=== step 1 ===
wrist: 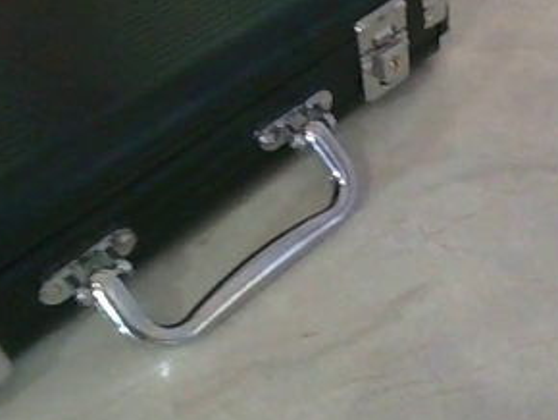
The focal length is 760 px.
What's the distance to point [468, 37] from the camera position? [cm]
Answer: Roughly 36.7 centimeters
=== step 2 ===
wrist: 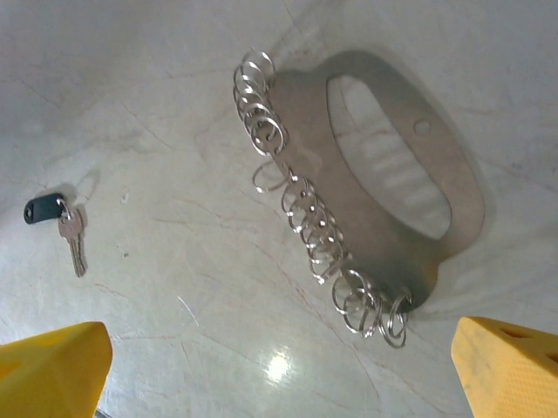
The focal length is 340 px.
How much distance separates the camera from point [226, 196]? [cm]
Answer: Roughly 21.7 centimeters
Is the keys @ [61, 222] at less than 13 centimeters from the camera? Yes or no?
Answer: No
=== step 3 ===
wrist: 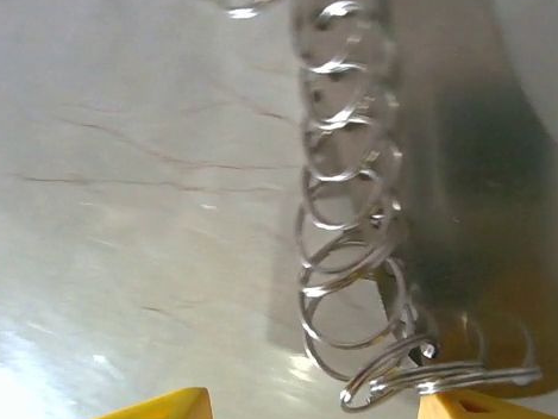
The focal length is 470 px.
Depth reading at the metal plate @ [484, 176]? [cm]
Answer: Roughly 8.7 centimeters
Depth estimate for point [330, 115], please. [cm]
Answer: Roughly 9.6 centimeters
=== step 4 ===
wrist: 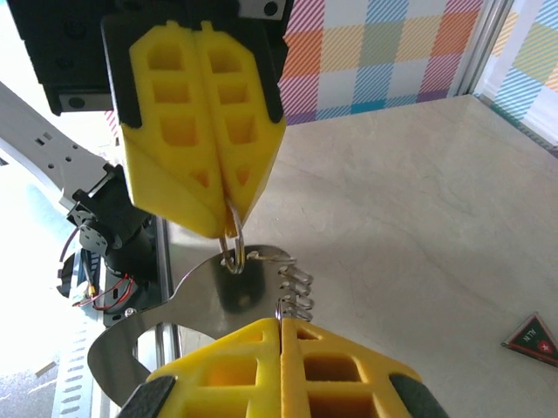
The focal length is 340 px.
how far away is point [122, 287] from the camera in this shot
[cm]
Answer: Roughly 45.2 centimeters
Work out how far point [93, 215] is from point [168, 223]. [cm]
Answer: Roughly 17.3 centimeters
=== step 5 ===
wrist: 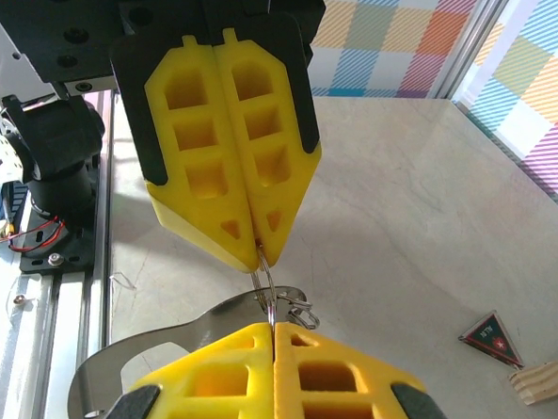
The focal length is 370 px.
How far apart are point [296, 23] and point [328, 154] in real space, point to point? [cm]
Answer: Roughly 51.8 centimeters
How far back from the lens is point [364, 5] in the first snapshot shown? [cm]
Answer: Roughly 29.9 centimeters
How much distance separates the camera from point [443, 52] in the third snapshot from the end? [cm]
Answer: Roughly 8.7 centimeters
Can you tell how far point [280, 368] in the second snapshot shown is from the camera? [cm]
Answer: Roughly 20.2 centimeters
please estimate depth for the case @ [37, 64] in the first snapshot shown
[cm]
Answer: Roughly 29.0 centimeters
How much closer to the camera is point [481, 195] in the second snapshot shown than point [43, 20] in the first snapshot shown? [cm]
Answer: 14.6 centimeters
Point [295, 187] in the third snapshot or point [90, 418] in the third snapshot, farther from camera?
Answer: Point [90, 418] in the third snapshot
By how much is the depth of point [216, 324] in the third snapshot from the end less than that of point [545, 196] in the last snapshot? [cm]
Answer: 53.1 centimeters
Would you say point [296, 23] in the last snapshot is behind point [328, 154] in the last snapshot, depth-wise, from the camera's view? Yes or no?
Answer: No
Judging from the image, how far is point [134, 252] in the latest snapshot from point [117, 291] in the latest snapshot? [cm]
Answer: Roughly 5.2 centimeters
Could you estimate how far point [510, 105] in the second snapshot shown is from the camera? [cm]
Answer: Roughly 15.9 centimeters
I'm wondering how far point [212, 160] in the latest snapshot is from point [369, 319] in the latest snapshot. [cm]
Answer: Roughly 36.6 centimeters
